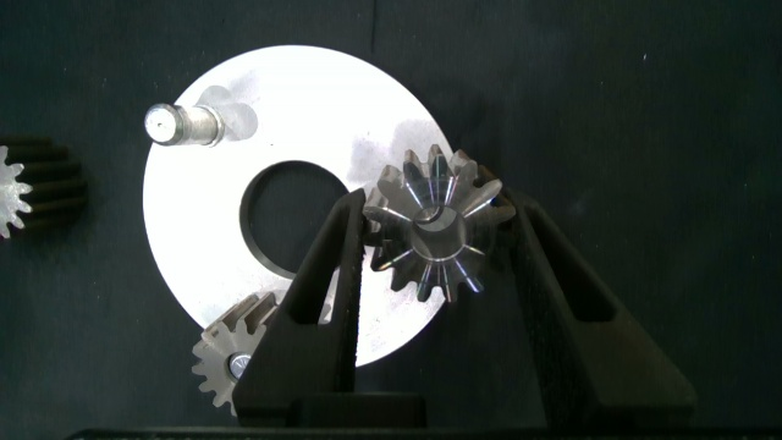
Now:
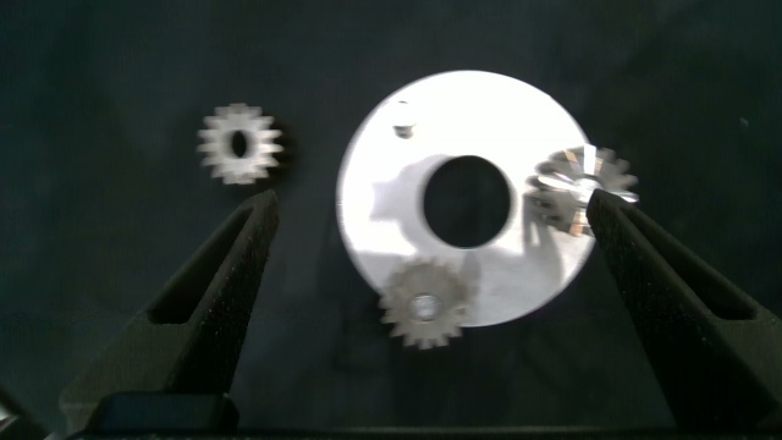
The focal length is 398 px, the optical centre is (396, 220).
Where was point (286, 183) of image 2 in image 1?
[89, 221]
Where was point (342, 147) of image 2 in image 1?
[141, 167]
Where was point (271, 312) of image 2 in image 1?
[108, 373]
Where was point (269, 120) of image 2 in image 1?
[14, 150]
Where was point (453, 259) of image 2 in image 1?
hidden
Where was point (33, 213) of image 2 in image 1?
out of view
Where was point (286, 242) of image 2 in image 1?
[104, 291]
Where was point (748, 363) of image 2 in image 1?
on the gripper
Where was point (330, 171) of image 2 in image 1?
[134, 199]
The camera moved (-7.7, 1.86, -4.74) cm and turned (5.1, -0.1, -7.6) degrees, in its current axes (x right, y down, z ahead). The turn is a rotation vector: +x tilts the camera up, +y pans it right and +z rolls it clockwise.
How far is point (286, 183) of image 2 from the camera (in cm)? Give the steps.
Match in image 1: (89, 221)
Lens distortion: small
With the camera's turn undone = (89, 221) rotated by (-5.1, 0.1, 7.6) degrees = (90, 216)
Parallax in x = 90 - 286 = -196 px
Pixels from centre = 90 - 396 = -306 px
Depth = (focal length * move right - pixels from centre * move ahead) / parallax = (398 * (-7.7) - (-306) * (-4.74)) / (-196) = (-3064.6 - 1450.44) / (-196) = -4515.04 / (-196) = 23.0 cm
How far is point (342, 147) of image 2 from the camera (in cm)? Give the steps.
Match in image 1: (141, 167)
Lens distortion: small
With the camera's turn undone = (141, 167) rotated by (-5.1, 0.1, 7.6) degrees = (152, 170)
Parallax in x = 152 - 342 = -190 px
Pixels from centre = 152 - 396 = -244 px
Depth = (focal length * move right - pixels from centre * move ahead) / parallax = (398 * (-7.7) - (-244) * (-4.74)) / (-190) = (-3064.6 - 1156.56) / (-190) = -4221.16 / (-190) = 22.2 cm
